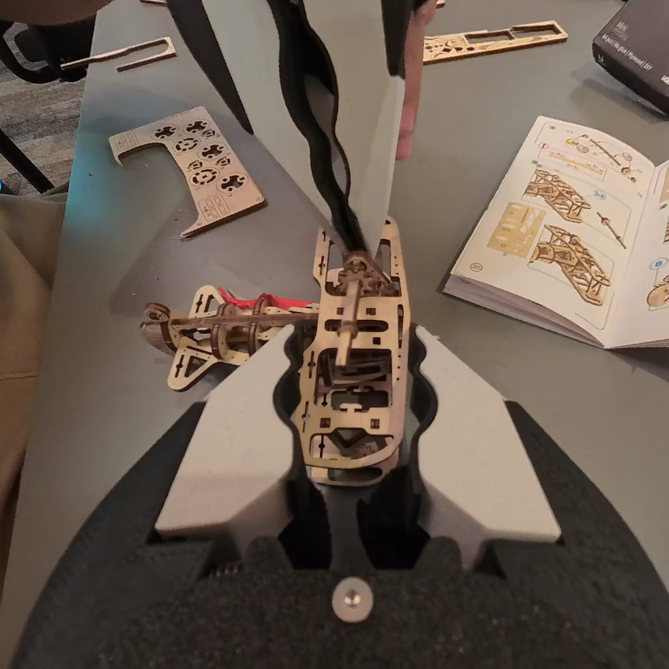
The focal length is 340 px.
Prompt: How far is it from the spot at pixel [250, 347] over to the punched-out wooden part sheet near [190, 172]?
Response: Just about 21.2cm.

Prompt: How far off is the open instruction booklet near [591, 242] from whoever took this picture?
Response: It's roughly 19.1cm from the lens.

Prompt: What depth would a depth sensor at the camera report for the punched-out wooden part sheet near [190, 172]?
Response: About 29.9cm.

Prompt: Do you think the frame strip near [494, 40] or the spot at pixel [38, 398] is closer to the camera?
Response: I'd say the spot at pixel [38, 398].

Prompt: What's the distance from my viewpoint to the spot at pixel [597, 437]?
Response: Approximately 14.6cm.

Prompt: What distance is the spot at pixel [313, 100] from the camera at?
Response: I'd estimate 16.1cm.

